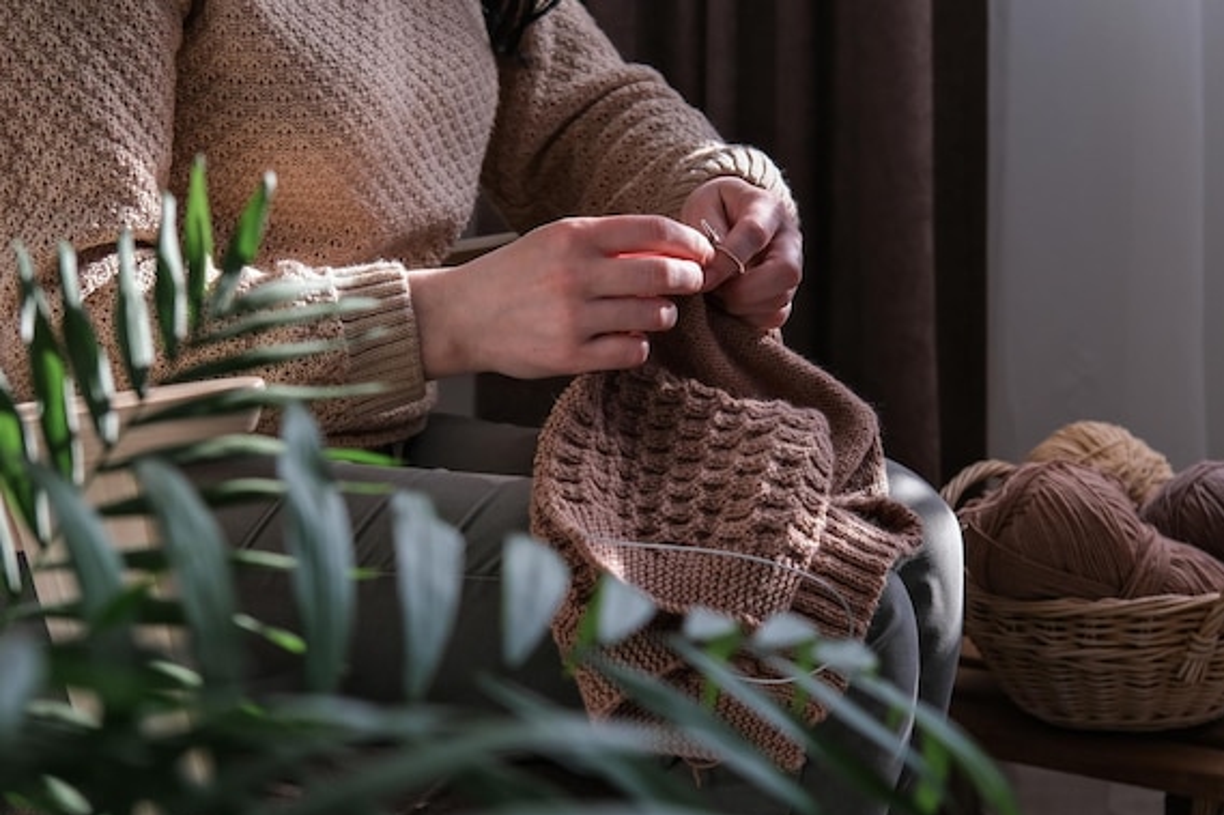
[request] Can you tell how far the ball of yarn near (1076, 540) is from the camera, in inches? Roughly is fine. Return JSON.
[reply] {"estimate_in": 80}
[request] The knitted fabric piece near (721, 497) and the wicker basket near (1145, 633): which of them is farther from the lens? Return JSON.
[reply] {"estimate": "wicker basket"}
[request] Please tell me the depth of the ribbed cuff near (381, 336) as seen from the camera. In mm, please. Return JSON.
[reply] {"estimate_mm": 1750}
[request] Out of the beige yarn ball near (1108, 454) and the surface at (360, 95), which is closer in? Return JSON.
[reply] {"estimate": "surface at (360, 95)"}
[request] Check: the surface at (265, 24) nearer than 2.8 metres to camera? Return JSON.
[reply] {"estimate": true}
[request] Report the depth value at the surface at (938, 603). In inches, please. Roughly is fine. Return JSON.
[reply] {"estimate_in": 67}
